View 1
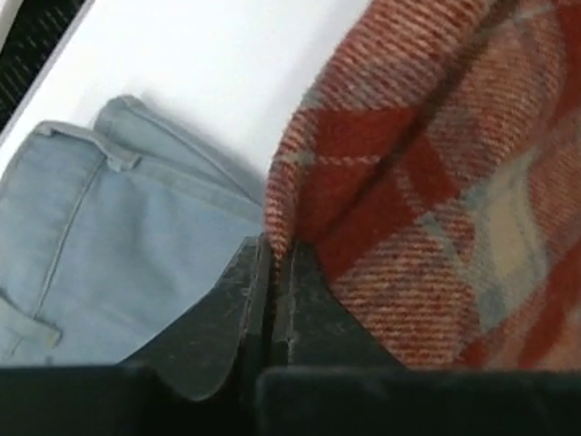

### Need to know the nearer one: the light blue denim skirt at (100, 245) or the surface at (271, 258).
It's the surface at (271, 258).

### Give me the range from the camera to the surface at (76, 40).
About 16.1 inches from the camera.

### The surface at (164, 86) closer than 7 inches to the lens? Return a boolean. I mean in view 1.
false

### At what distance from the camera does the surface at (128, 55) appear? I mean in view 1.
Its depth is about 15.5 inches.

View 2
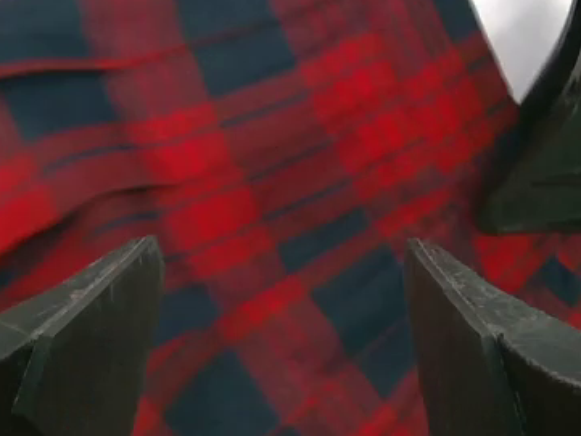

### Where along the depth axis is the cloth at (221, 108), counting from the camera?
10.7 inches or so.

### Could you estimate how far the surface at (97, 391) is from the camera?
Looks like 4.3 inches.

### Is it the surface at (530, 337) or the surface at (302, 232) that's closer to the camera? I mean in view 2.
The surface at (530, 337), I think.

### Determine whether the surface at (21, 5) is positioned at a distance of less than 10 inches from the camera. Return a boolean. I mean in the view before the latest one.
false

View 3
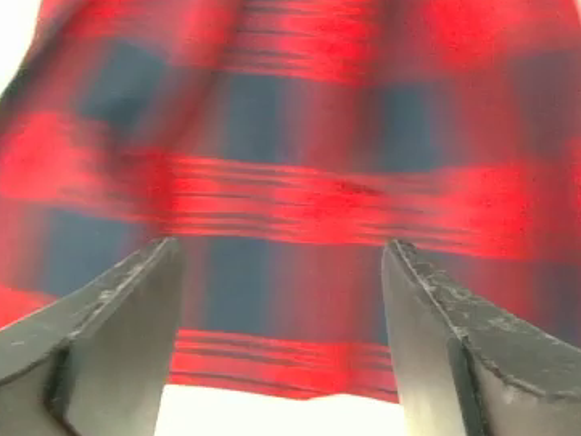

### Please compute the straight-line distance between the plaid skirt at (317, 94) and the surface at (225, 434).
roughly 7.5 inches

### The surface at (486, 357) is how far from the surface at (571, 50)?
Just about 9.9 inches.

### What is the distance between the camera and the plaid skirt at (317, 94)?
Somewhere near 11.8 inches.

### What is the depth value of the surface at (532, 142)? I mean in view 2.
Close to 9.7 inches.

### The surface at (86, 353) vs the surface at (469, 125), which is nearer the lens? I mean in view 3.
The closer one is the surface at (86, 353).

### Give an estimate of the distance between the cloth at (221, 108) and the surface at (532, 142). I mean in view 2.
About 5.1 inches, straight-line.

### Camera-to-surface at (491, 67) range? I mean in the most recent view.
About 11.4 inches.

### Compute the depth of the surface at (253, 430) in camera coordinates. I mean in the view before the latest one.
It's 10.4 inches away.

